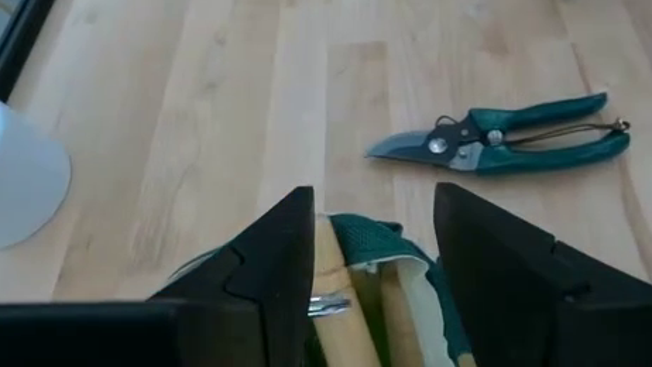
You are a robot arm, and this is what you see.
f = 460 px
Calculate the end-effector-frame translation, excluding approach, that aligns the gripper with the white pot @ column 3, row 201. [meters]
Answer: 0.229 to the left; 0.099 down
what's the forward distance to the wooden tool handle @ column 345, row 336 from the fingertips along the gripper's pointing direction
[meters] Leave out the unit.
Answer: 0.015
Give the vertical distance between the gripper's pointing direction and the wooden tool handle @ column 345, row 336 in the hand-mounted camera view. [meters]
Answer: 0.058 down
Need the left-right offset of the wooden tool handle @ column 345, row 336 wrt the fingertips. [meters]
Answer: 0.005 to the left
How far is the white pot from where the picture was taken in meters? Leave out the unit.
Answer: 0.304
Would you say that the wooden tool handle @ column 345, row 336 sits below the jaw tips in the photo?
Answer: yes
